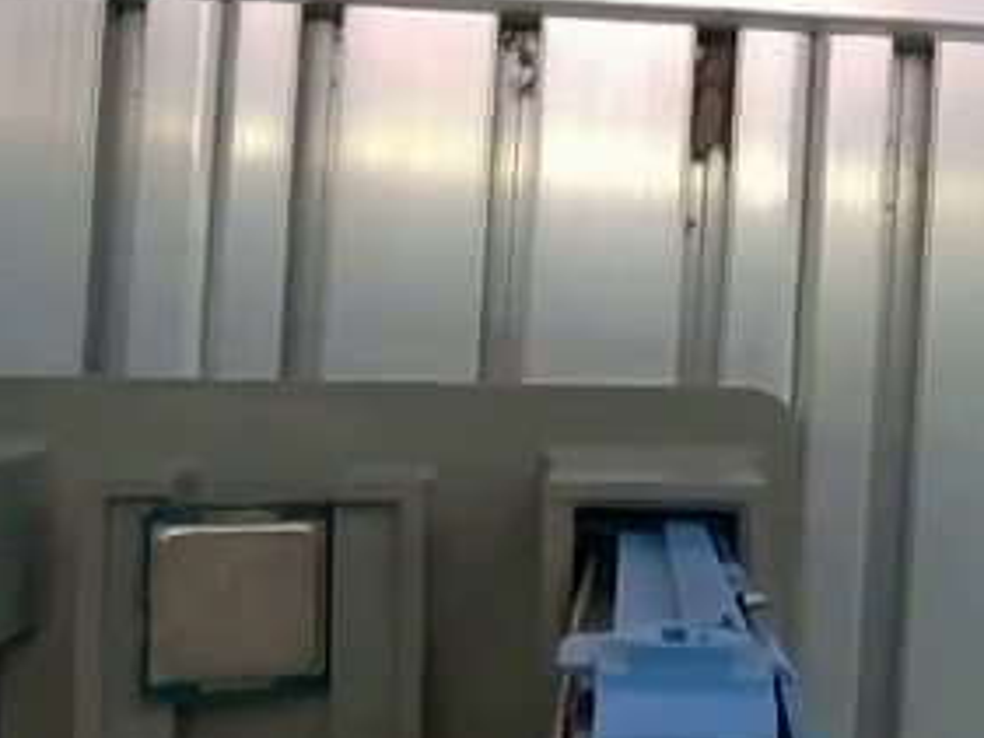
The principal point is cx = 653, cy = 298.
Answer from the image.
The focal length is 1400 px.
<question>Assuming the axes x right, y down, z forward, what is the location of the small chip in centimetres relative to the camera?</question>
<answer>(-7.8, 5.7, 26.0)</answer>
